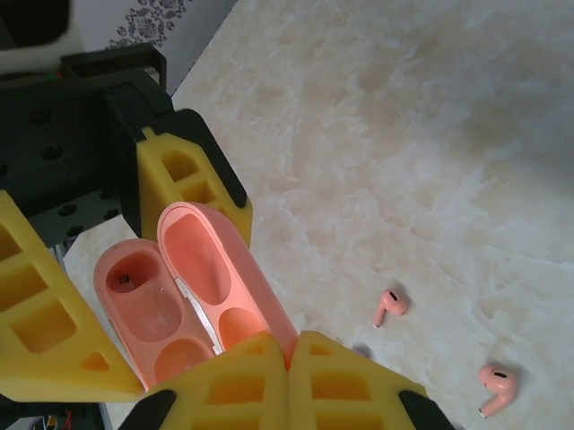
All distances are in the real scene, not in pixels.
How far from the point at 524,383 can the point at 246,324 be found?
8.57 inches

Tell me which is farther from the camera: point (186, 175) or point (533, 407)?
point (533, 407)

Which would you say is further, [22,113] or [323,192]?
[323,192]

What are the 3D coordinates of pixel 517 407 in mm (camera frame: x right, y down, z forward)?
(143, 117, 217)

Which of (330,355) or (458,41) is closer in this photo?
(330,355)

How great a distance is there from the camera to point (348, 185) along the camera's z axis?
0.34 meters

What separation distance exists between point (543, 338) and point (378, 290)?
11.2cm

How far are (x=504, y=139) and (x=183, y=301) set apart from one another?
27.7 cm

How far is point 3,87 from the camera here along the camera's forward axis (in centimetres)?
9.8

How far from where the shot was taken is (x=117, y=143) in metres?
0.12

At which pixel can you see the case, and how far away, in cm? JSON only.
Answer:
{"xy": [148, 313], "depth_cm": 9.6}

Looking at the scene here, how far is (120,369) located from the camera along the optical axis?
0.287 feet

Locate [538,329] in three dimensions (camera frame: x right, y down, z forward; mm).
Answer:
(161, 71, 223)

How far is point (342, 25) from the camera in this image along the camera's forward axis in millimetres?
420

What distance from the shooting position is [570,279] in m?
0.22

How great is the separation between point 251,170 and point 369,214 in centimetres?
16.9

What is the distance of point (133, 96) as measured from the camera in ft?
0.37

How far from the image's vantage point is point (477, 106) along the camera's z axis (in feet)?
0.96
